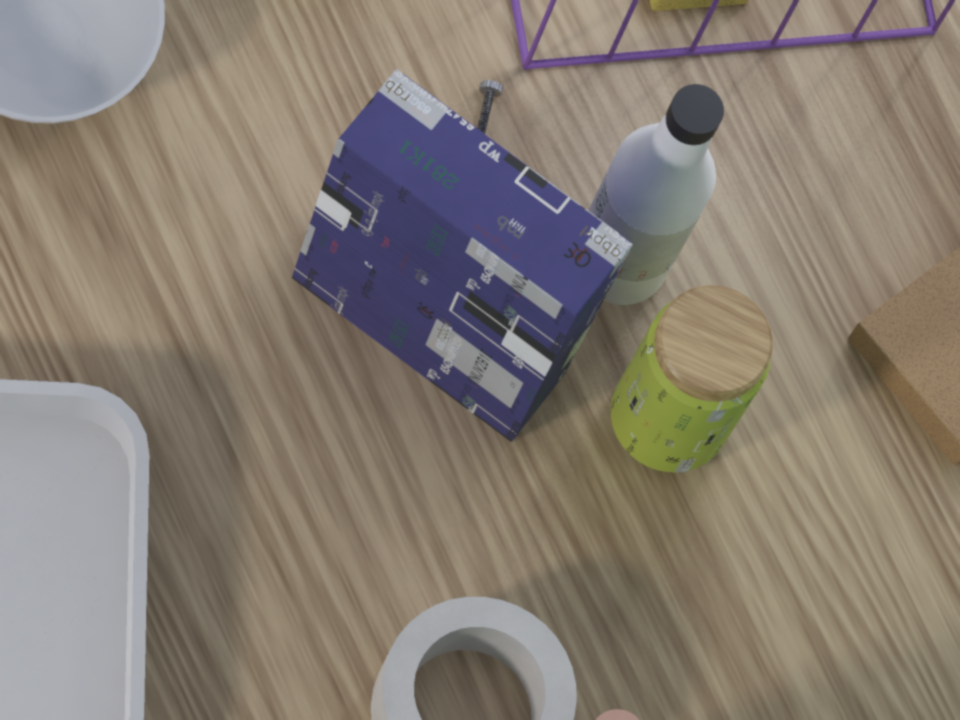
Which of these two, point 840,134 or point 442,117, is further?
point 840,134

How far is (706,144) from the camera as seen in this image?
2.493m

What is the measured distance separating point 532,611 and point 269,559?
0.514ft

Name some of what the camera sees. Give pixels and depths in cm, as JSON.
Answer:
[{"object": "box", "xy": [456, 255], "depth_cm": 247.1}, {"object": "bolt", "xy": [489, 95], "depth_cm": 269.9}]

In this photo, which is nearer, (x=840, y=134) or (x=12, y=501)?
(x=12, y=501)

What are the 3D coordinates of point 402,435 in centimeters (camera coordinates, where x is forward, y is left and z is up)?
(262.6, 4.6, -4.5)

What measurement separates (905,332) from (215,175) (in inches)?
16.69

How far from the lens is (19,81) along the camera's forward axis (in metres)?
2.659

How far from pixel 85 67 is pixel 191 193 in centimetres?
10.0

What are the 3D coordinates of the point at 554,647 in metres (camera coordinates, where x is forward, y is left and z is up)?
(2.545, -0.043, -0.164)

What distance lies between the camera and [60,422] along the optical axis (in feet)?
8.503

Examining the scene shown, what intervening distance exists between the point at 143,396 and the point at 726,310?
13.74 inches

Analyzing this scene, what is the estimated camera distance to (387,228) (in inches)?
98.49

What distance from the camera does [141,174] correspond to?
104.57 inches

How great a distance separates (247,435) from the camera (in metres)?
2.611

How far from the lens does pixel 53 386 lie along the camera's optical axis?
8.398 feet

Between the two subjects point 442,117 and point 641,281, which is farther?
point 641,281

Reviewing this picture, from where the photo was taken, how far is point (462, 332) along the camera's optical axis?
255.1cm
